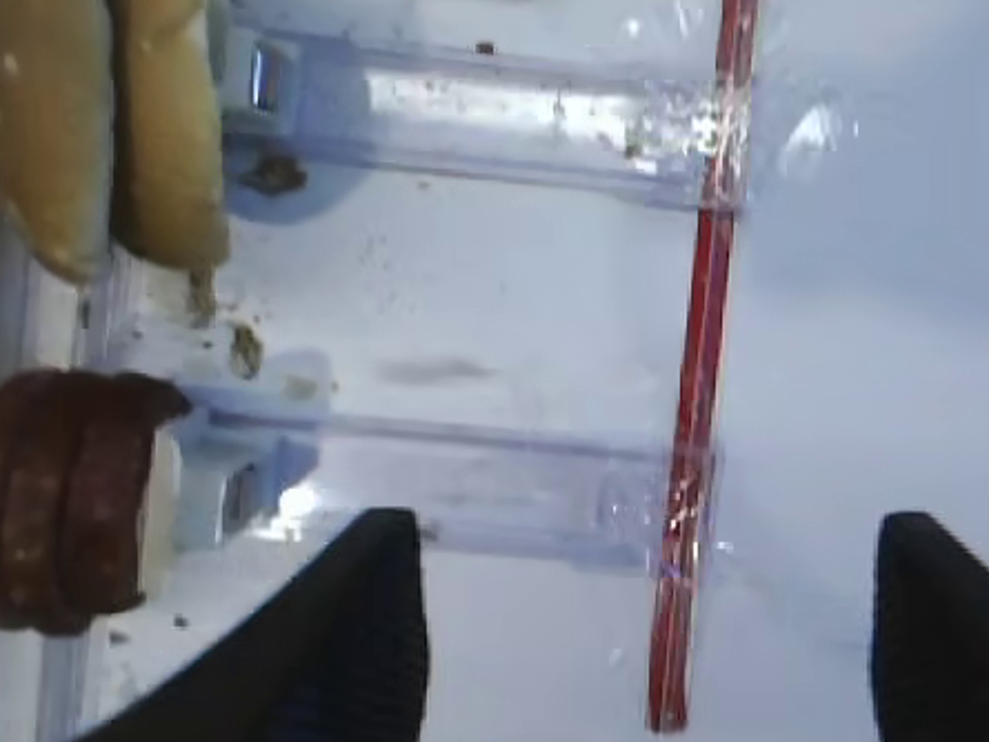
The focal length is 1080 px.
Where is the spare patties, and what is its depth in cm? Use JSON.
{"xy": [43, 496], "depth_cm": 24.2}
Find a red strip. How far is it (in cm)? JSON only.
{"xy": [705, 305], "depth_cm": 31.1}
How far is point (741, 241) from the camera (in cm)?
31.1
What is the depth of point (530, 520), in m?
0.310
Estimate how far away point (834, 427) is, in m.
0.315
